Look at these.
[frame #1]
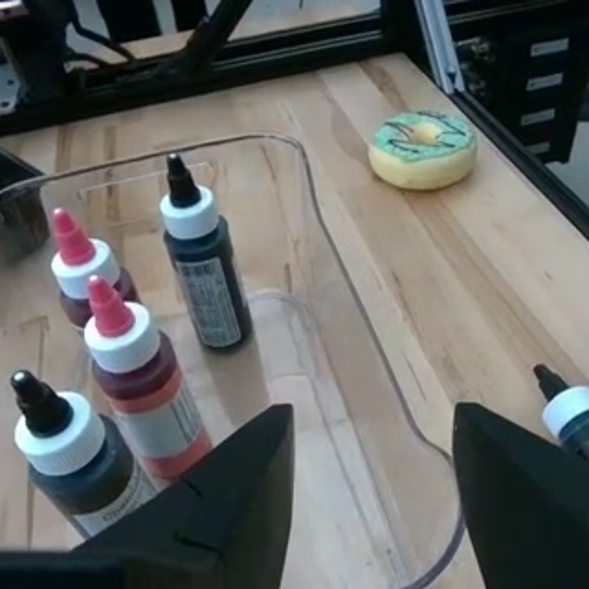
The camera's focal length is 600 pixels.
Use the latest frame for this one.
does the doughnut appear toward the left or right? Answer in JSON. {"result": "right"}
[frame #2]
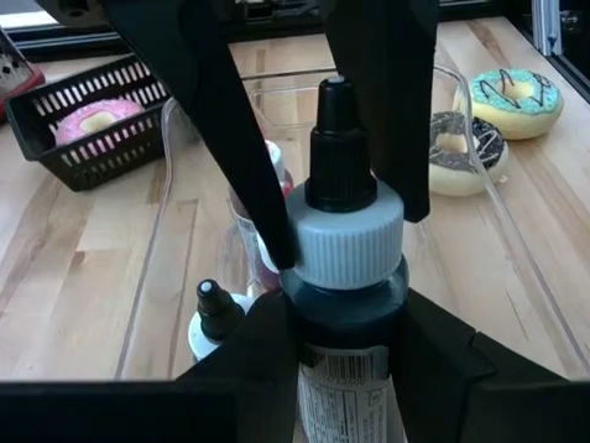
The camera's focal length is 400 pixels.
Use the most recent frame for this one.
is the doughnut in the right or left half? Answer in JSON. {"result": "right"}
